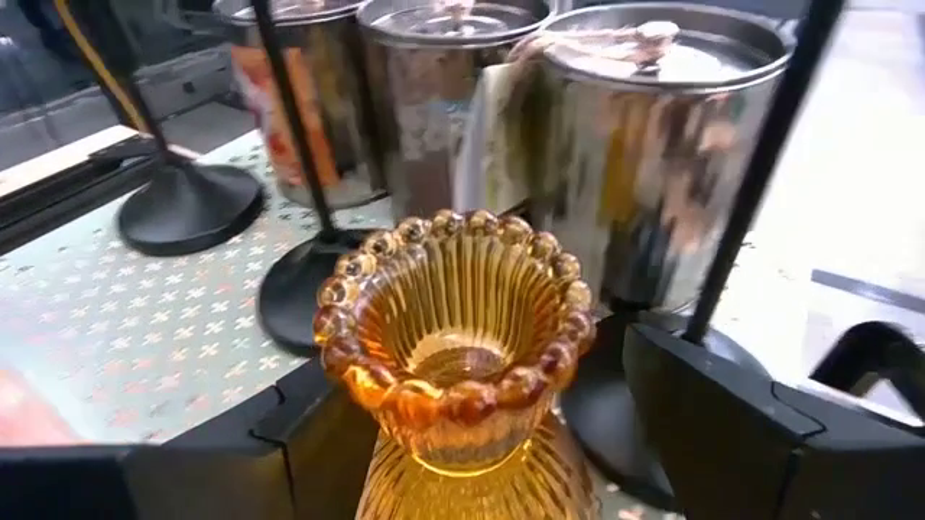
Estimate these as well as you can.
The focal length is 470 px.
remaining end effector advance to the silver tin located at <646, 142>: 3.8 cm
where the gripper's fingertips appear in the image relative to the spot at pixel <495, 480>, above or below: Above
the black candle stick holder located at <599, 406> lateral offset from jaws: 2.6 cm right
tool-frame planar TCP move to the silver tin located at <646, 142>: 3.6 cm right / 4.1 cm up
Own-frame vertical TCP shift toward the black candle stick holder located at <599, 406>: Down
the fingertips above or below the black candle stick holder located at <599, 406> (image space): Above
